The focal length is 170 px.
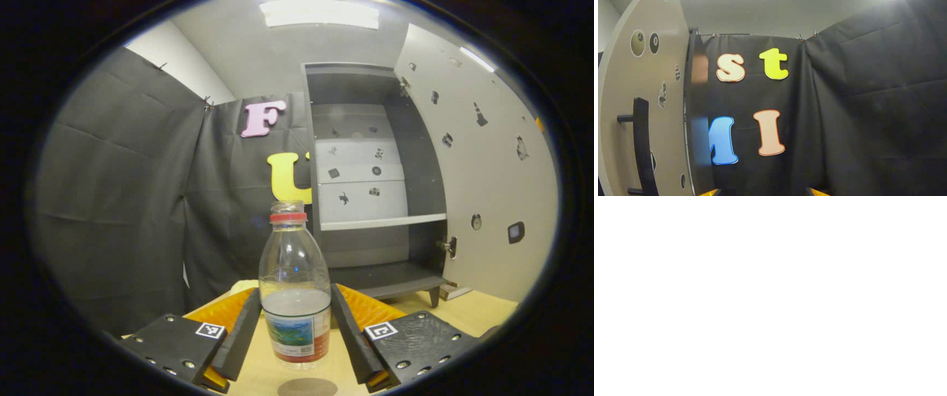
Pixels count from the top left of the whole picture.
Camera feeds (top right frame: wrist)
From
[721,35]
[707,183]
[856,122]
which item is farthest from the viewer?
[721,35]

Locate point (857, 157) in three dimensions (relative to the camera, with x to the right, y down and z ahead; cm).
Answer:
(40.7, 30.4, 67.9)

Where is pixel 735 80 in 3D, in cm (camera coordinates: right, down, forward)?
(-21.7, -11.8, 97.5)

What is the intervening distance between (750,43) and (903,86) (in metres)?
0.952

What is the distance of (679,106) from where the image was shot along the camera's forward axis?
0.370 metres

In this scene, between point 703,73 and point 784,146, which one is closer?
point 703,73

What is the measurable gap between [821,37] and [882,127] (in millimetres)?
750

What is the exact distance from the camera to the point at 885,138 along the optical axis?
1.912 feet

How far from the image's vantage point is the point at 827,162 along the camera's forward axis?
81.9cm

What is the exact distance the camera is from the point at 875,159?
0.600 m

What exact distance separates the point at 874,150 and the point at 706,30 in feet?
4.441

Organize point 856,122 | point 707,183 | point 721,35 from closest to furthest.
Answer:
point 707,183
point 856,122
point 721,35

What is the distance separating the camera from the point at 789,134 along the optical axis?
97.5 centimetres

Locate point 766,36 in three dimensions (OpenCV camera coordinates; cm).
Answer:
(-3.8, -51.9, 116.5)

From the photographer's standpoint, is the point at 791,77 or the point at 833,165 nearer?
the point at 833,165

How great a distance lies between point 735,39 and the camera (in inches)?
42.92

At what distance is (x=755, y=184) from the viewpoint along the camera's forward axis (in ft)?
2.692

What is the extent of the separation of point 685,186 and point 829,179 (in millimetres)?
751

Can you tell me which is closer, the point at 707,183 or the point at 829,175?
the point at 707,183

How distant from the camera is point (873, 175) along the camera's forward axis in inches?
22.80

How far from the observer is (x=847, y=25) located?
2.753 feet

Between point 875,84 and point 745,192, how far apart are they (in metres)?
0.918

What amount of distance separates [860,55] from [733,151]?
0.879 metres
